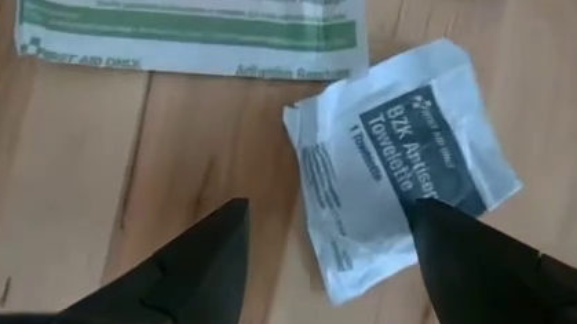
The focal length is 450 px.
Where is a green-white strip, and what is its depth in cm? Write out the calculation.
Location: (87, 21)
Edge pixels: (19, 12), (356, 40)
Apparent size = √((356 − 19)² + (40 − 12)²) = 338 px
Physical size ≈ 8.3 cm
Distance from the camera = focal length × physical size / apparent size = 450 × 8.3 / 338 = 11.1 cm
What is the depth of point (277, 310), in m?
0.114
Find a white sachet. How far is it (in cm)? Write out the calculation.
Location: (393, 138)
Edge pixels: (304, 206), (491, 129)
Apparent size = √((491 − 304)² + (206 − 129)²) = 202 px
Physical size ≈ 5.2 cm
Distance from the camera = focal length × physical size / apparent size = 450 × 5.2 / 202 = 11.6 cm
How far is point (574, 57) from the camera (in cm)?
12.0
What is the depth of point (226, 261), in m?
0.081
